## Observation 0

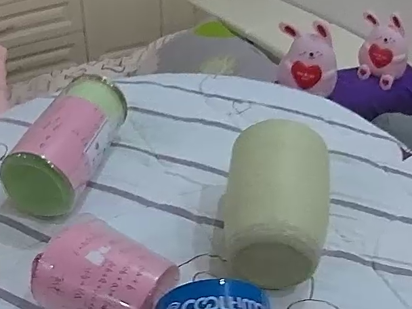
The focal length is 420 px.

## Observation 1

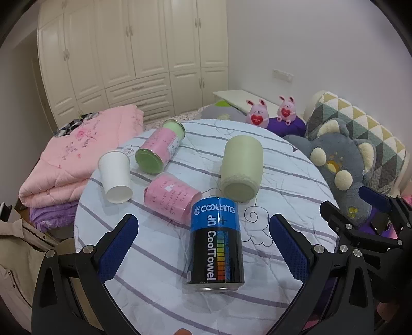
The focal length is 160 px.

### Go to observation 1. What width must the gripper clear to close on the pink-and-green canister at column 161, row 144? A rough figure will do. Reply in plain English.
Edge to edge, the pink-and-green canister at column 161, row 144 spans 6 centimeters.

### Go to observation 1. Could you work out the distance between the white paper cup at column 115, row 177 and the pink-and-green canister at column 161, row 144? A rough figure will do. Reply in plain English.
The actual distance between the white paper cup at column 115, row 177 and the pink-and-green canister at column 161, row 144 is close to 11 centimeters.

